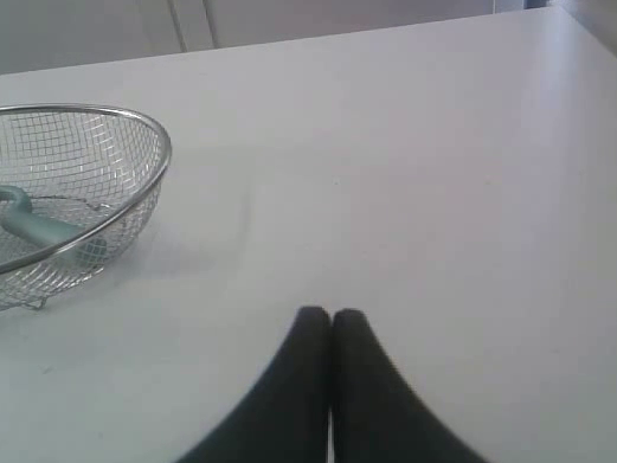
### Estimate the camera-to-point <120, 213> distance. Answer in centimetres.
about 34.7 cm

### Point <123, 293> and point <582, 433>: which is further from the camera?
point <123, 293>

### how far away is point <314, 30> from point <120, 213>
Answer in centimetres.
about 88.2 cm

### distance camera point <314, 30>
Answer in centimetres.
about 113.1 cm

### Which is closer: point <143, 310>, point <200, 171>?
point <143, 310>

